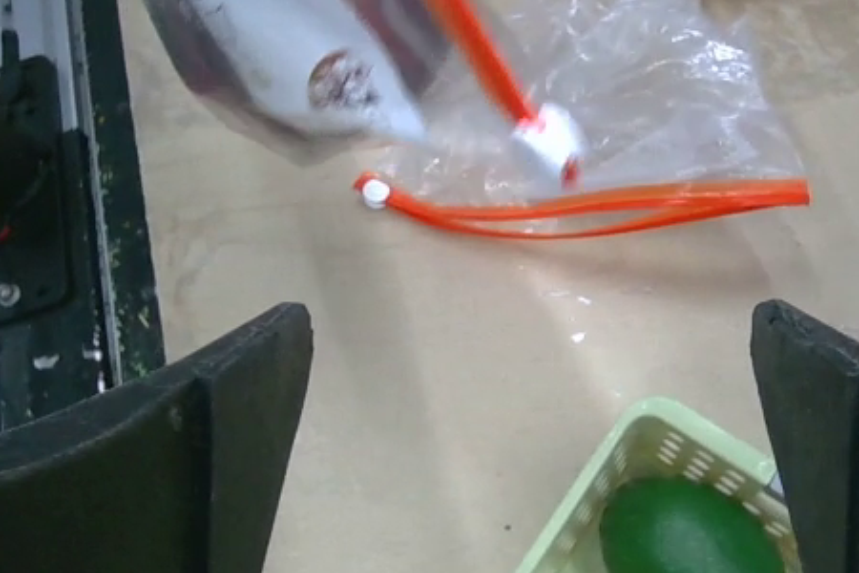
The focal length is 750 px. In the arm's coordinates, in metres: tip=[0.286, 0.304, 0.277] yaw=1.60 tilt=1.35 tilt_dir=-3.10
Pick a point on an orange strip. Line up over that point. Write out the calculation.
Orange strip: pixel (581, 209)
Where the gripper would land: (582, 489)
Offset right in the image: about 0.006 m
Offset up in the image: about 0.139 m
Image right, in the arm's axes = (cos(yaw), sin(yaw)) = (cos(1.60), sin(1.60)) = (-0.029, 1.000)
Image up, in the arm's axes = (-sin(yaw), cos(yaw)) = (-1.000, -0.029)
Move = offset right * image right + offset up * image up = 0.006 * (-0.029, 1.000) + 0.139 * (-1.000, -0.029) = (-0.139, 0.002) m
Goal = tip + move = (0.286, 0.304) + (-0.139, 0.002) = (0.147, 0.306) m
Length of the move = sqrt((-0.139)^2 + 0.002^2) = 0.139 m
Lined up to begin with (within 0.02 m)? 0.139 >= 0.02, so no
